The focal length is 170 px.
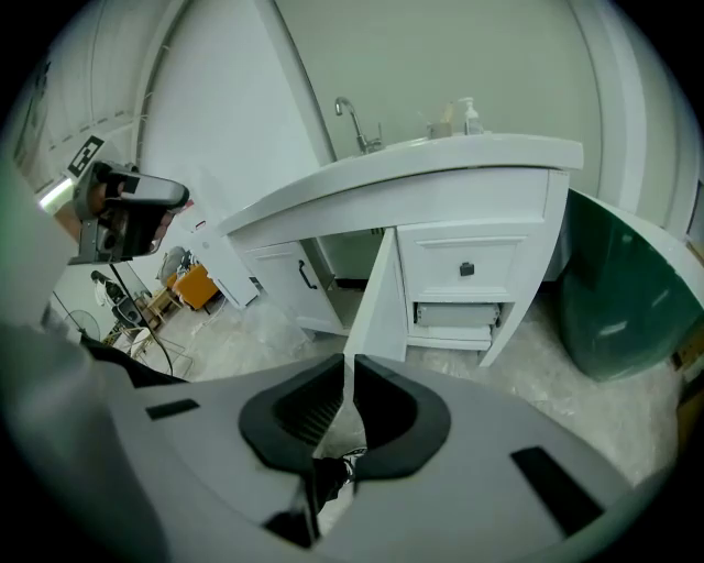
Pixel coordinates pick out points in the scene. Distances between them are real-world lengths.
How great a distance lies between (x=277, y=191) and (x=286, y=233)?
13.3 centimetres

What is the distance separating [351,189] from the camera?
0.302 m

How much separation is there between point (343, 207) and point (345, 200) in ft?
0.053

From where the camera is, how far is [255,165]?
0.831 meters

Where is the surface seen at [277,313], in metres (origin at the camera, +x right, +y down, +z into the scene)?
(-0.593, 0.313, 1.271)

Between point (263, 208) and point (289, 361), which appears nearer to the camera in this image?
point (263, 208)

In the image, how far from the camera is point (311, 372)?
8.1cm

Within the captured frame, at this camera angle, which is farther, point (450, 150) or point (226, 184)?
point (226, 184)

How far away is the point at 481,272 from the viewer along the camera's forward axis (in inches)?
12.05

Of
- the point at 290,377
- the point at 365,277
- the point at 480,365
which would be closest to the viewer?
the point at 290,377

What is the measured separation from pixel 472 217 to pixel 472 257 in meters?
0.086

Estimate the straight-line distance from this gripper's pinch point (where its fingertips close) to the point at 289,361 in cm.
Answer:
98.2

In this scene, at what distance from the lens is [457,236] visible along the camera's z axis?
28.0 cm

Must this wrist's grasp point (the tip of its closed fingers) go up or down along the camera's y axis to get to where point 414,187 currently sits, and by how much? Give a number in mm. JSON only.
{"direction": "up", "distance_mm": 208}

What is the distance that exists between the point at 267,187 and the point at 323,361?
3.730 feet

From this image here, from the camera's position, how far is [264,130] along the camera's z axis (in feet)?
2.193

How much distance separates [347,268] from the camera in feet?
3.667

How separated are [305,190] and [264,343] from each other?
1.122 metres

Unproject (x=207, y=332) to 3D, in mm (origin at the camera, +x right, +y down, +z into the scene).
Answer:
(-1494, 597, 1365)

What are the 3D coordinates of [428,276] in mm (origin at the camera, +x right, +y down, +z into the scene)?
(183, 2, 368)

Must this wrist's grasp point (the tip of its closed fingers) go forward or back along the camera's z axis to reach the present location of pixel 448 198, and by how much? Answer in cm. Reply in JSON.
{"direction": "forward", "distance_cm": 14.6}

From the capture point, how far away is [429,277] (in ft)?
1.213

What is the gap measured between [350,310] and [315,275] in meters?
0.320

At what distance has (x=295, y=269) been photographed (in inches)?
21.76

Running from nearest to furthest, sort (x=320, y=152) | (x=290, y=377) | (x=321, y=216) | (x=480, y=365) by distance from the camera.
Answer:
1. (x=290, y=377)
2. (x=321, y=216)
3. (x=480, y=365)
4. (x=320, y=152)

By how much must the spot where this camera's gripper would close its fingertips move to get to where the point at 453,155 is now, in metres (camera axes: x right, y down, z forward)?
(0.167, -0.240, 0.093)

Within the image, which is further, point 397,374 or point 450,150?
point 450,150
